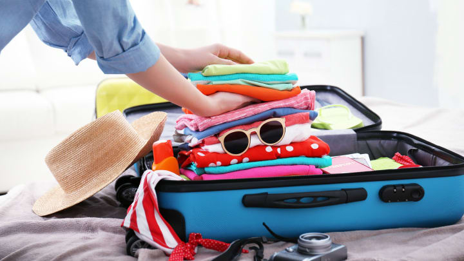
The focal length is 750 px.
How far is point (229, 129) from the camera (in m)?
1.420
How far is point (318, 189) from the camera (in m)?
1.344
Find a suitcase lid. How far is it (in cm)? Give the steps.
Pixel: (320, 95)
Edge pixels: (125, 114), (376, 114)
Span in pixels = 376 - 125 = 251 px
True span ≈ 70.8 cm
Distance from the camera = focal length × true span / span in pixels = 750 × 70.8 / 251 = 211.6 cm
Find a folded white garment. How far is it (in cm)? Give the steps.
Pixel: (287, 138)
Edge pixels: (202, 148), (309, 131)
Span in pixels = √((309 - 202)² + (148 - 131)²) = 108 px
True span ≈ 20.7 cm
Distance from the camera = focal length × true span / span in pixels = 750 × 20.7 / 108 = 143.8 cm
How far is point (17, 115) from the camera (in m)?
2.892
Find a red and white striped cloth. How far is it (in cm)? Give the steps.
Pixel: (246, 112)
Edge pixels: (175, 126), (314, 98)
Span in pixels = √((314 - 175)² + (126 - 98)²) = 142 px
True span ≈ 27.3 cm
Distance from the camera = focal length × true span / span in pixels = 750 × 27.3 / 142 = 144.2 cm
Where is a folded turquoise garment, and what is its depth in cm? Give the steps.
Pixel: (262, 164)
Edge pixels: (186, 167), (330, 160)
Span in pixels = √((330 - 186)² + (167 - 160)²) = 144 px
True span ≈ 27.2 cm
Distance from the camera = focal length × true span / span in pixels = 750 × 27.2 / 144 = 141.7 cm
